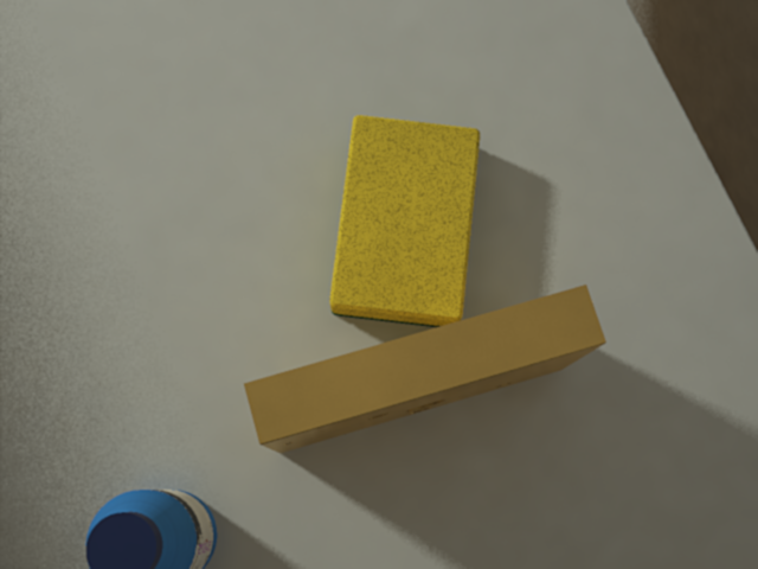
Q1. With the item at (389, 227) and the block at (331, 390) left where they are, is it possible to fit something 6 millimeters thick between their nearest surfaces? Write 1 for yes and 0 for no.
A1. 1

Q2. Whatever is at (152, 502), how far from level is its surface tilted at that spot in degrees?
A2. About 62 degrees

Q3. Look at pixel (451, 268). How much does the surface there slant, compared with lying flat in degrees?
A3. About 0 degrees

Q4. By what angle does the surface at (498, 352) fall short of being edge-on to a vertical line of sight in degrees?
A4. About 90 degrees

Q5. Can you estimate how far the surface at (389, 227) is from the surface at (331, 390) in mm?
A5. About 125 millimeters

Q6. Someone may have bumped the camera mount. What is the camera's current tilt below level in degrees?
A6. About 78 degrees

